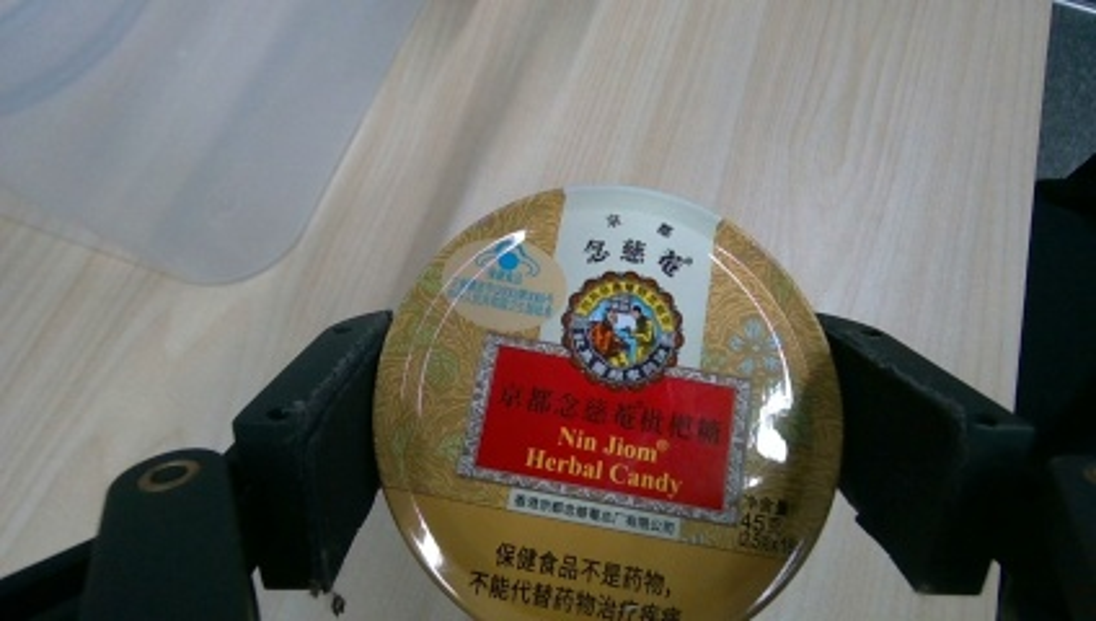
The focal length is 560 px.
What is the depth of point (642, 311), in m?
0.081
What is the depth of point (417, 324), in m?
0.082
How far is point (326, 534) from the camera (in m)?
0.070
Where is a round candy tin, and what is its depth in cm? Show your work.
Position in the image: (606, 404)
Endpoints: (376, 403), (838, 403)
Apparent size = 838 - 376 = 462 px
True size ≈ 6.6 cm
Distance = focal length · true size / apparent size = 560 · 6.6 / 462 = 8.0 cm
